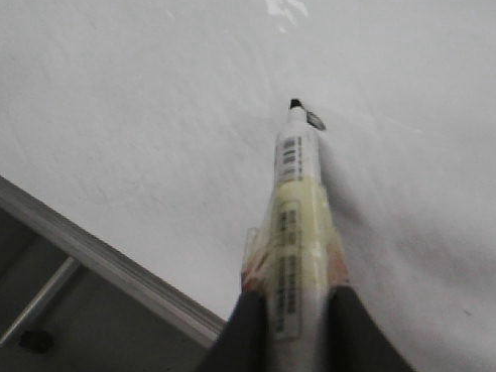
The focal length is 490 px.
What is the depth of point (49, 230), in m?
0.290
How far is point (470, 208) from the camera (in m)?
0.163
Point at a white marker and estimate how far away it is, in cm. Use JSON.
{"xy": [293, 258], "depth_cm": 11.3}
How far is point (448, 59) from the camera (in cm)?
15.2
